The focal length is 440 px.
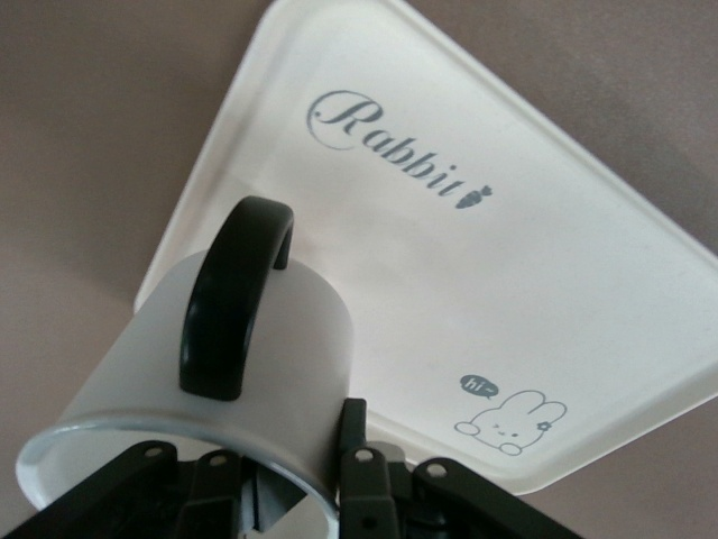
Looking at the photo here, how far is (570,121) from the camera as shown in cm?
17.8

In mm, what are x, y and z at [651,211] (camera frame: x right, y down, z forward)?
(132, -29, 197)

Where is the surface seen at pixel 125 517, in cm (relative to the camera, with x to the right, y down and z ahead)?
(-5.2, 5.3, 9.4)

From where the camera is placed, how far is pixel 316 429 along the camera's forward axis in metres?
0.125

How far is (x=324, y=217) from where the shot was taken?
20.6cm

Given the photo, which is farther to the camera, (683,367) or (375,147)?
(683,367)

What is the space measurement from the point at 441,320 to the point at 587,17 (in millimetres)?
151

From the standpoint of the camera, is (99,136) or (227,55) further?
(99,136)

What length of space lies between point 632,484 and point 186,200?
0.369 m

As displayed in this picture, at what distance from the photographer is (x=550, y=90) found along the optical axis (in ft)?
0.562

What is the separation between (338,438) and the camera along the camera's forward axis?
138 mm

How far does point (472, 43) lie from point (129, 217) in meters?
0.177

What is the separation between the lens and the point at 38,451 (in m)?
0.122

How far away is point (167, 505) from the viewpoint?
3.90 inches

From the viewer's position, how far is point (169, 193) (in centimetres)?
20.6

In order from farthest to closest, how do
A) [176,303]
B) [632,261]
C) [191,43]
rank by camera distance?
[632,261] → [191,43] → [176,303]

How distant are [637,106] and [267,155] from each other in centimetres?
15.3
